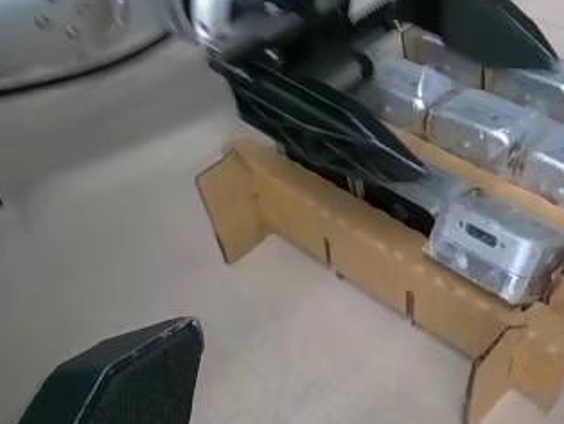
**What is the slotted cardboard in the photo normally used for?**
Keeping packed items separated

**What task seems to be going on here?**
A robot seems to be putting silvery metal parts into a cardboard holder or taking them out.

**What's the camera's distance to the spot located at column 519, row 150? A rough figure will do.**
28 cm

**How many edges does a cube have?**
A cube has twelve edges.

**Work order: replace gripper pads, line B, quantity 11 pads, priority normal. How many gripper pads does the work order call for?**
11 pads

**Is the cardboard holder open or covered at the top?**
It is open at the top.

